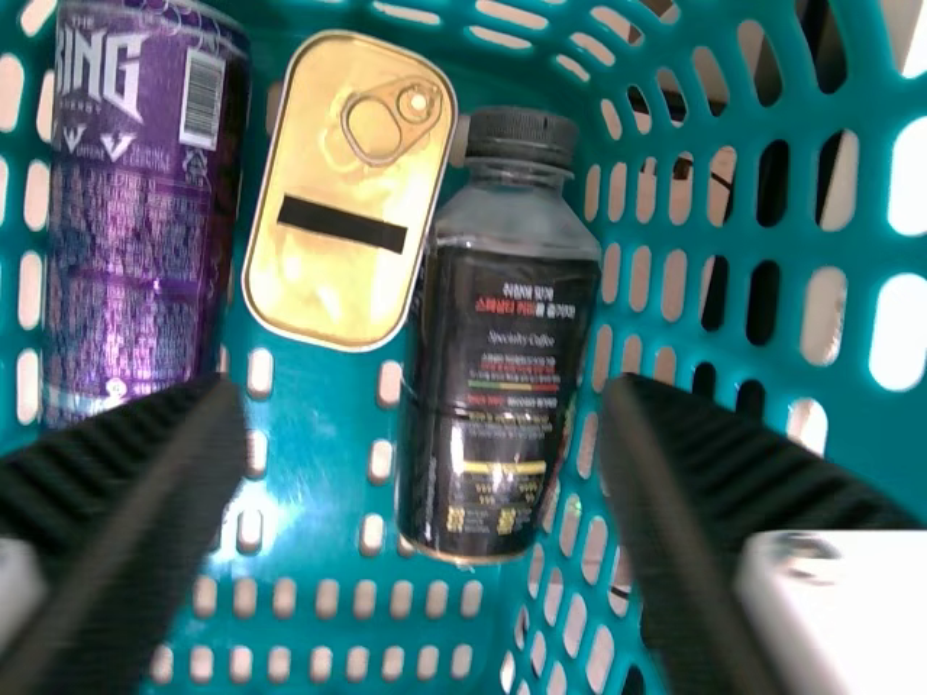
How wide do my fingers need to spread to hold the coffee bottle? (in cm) The real-world width of the coffee bottle is close to 6.1 centimetres.
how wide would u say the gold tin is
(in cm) In reality, the gold tin is 5.3 centimetres wide.
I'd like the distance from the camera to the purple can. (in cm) Along the camera's viewing axis, the purple can is 16.3 centimetres out.
